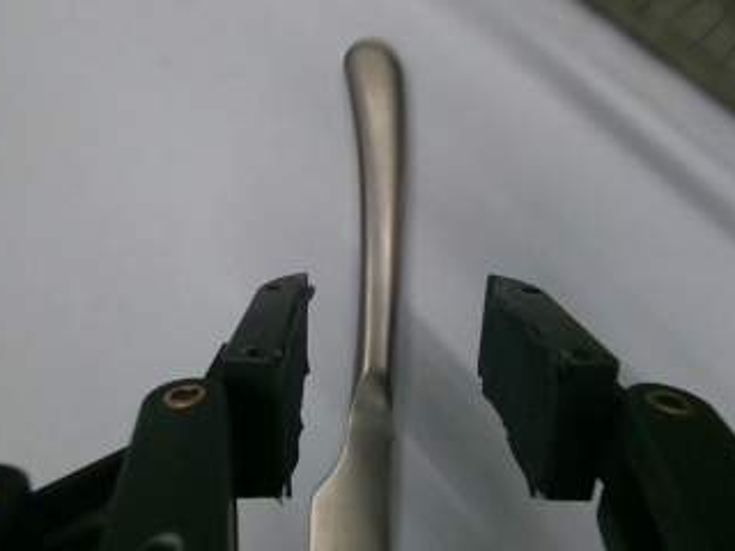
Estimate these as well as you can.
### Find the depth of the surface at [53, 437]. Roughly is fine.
It's about 14 centimeters away.

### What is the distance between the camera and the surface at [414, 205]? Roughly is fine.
The camera is 15 centimeters from the surface at [414, 205].

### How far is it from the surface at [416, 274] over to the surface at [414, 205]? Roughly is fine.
It comes to 2 centimeters.

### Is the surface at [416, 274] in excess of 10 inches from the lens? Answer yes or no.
no

